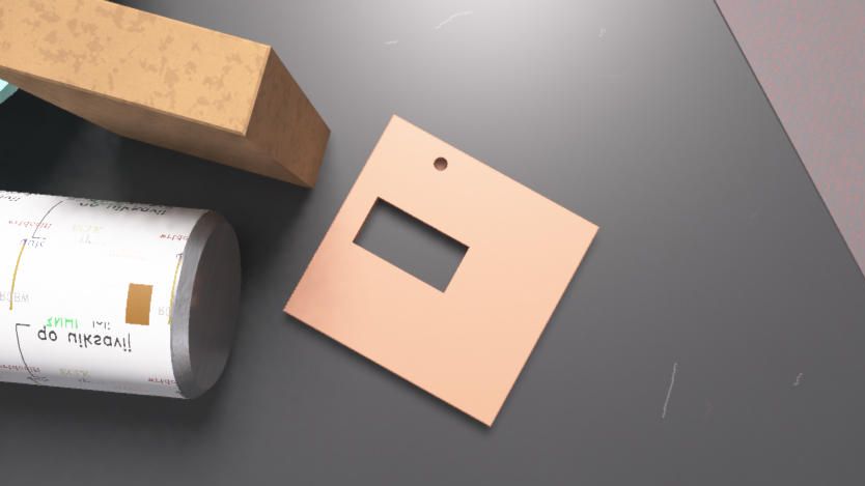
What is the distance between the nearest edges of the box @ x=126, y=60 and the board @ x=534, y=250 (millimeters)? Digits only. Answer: 16
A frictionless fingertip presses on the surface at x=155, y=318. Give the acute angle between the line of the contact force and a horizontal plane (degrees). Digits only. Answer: 83
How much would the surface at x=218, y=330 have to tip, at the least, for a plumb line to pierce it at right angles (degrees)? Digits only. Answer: 90
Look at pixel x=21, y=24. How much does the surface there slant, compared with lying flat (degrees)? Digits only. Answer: 0
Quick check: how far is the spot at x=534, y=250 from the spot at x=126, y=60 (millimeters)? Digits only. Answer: 181
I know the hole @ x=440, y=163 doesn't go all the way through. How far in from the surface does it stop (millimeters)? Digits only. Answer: 7
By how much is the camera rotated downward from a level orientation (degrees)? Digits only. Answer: 87
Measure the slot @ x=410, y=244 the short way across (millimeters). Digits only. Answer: 23
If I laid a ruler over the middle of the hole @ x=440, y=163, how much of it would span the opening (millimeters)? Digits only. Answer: 6
